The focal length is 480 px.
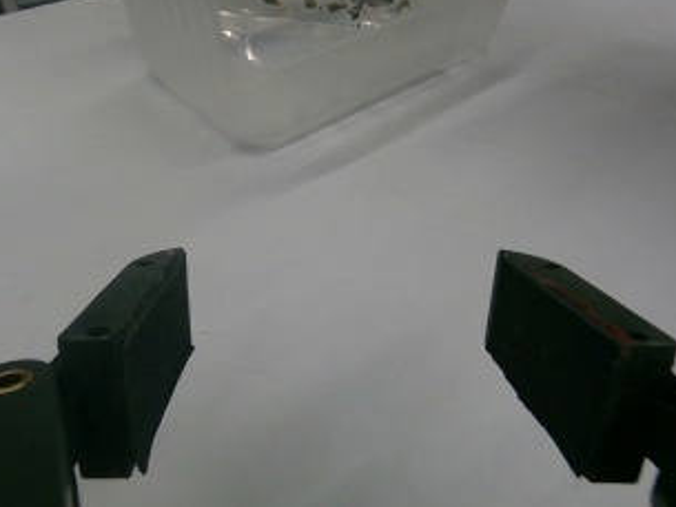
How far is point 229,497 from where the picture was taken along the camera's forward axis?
142 mm

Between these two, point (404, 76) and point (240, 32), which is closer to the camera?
point (404, 76)

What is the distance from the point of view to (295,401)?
0.165 m

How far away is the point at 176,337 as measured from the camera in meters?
0.089

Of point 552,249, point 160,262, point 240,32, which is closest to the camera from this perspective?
point 160,262

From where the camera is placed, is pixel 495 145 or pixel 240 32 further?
pixel 240 32

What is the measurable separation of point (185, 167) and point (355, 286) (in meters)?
0.113

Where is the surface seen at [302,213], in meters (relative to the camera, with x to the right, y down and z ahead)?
(-0.017, -0.019, 0.227)

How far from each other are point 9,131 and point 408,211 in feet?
0.733

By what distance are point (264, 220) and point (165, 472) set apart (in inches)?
4.56

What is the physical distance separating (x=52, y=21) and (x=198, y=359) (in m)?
0.324

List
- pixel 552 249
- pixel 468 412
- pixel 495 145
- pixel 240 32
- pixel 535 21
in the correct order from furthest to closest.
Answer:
pixel 535 21 → pixel 240 32 → pixel 495 145 → pixel 552 249 → pixel 468 412

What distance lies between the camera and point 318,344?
0.595 feet

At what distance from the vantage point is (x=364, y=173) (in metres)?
0.251

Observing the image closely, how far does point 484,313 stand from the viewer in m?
0.198

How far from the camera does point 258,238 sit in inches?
8.46

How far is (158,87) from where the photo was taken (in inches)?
11.47

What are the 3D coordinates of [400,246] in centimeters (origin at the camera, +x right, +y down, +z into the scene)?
(2.7, -0.3, 21.8)

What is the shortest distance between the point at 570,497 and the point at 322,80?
0.202 metres

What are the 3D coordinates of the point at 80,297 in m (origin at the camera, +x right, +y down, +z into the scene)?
(-0.104, 0.018, 0.185)

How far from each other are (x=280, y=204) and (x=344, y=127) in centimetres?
7.4

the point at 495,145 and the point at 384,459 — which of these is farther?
the point at 495,145

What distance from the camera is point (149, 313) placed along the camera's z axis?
75mm
